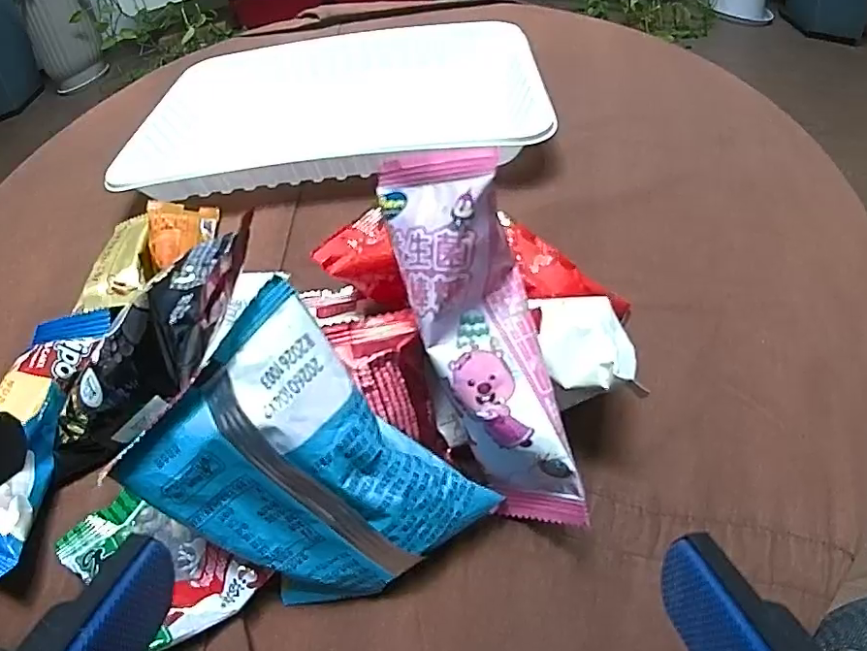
Query: Width of the pink packet greater than 1 cm? True or false?
Result: True.
Query: When you look at this picture and think about how far things are from the camera, which would you say is nearer, the pink packet or the white tray? Answer in a sentence.
Result: It looks like the pink packet is nearer.
